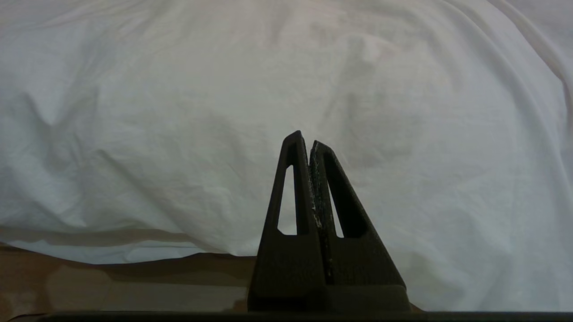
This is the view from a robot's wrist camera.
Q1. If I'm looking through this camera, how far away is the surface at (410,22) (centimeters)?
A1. Approximately 36.3 cm

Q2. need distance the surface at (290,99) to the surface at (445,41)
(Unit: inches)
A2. Approximately 7.9 in

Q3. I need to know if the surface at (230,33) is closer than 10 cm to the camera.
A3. No

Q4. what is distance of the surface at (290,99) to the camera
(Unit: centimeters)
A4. Approximately 28.9 cm

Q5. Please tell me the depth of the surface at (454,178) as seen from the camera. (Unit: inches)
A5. Approximately 9.9 in

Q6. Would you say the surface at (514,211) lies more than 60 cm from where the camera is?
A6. No

